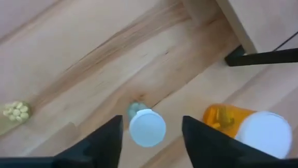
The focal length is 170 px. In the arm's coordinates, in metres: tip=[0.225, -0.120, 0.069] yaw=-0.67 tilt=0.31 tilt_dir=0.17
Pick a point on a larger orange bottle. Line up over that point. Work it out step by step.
Larger orange bottle: at (250, 129)
Where the gripper would land: (133, 103)
Gap right in the image ≈ 0.083 m
Gap up in the image ≈ -0.013 m
Image right, in the arm's axes = (cos(yaw), sin(yaw)) = (cos(-0.67), sin(-0.67)) = (0.784, -0.621)
Image up, in the arm's axes = (-sin(yaw), cos(yaw)) = (0.621, 0.784)
Move = gap right * image right + gap up * image up = 0.083 * (0.784, -0.621) + (-0.013) * (0.621, 0.784) = (0.057, -0.062) m
Target = tip + move = (0.225, -0.120) + (0.057, -0.062) = (0.282, -0.182) m
Length of the move = sqrt(0.057^2 + (-0.062)^2) = 0.084 m
Lined up before the move (within 0.02 m)? 0.084 >= 0.02, so no
